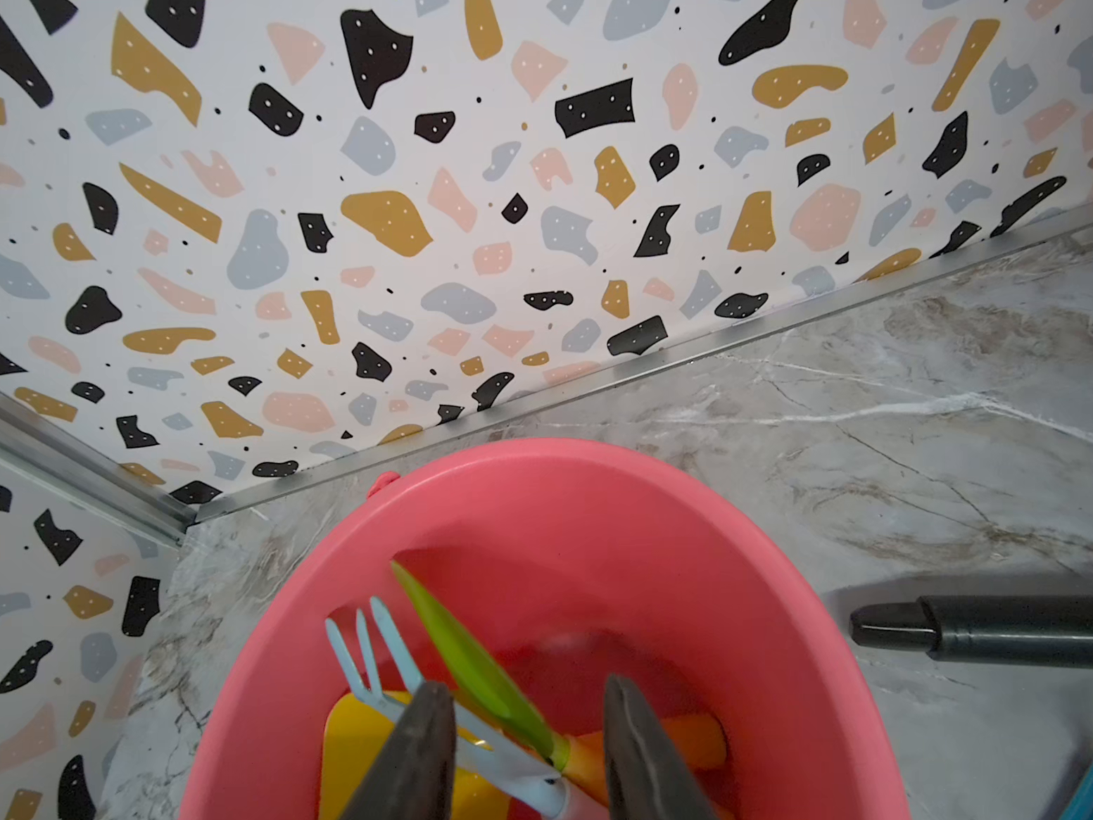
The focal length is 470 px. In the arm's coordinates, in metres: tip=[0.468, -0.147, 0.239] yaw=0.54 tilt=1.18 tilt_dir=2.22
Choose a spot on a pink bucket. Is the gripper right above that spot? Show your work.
Pink bucket: pixel (565, 539)
Spot straight below the gripper: (638, 800)
Error right in the picture: about -0.009 m
Error up in the picture: about 0.087 m
Picture right, in the arm's axes = (cos(yaw), sin(yaw)) = (cos(0.54), sin(0.54)) = (0.858, 0.514)
Picture up, in the arm's axes = (-sin(yaw), cos(yaw)) = (-0.514, 0.858)
Move = error right * picture right + error up * picture up = -0.009 * (0.858, 0.514) + 0.087 * (-0.514, 0.858) = (-0.052, 0.070) m
New position = tip + move = (0.468, -0.147) + (-0.052, 0.070) = (0.416, -0.077) m
Distance to move = sqrt((-0.052)^2 + 0.070^2) = 0.087 m
Lined up (within 0.02 m)? 0.087 >= 0.02, so no
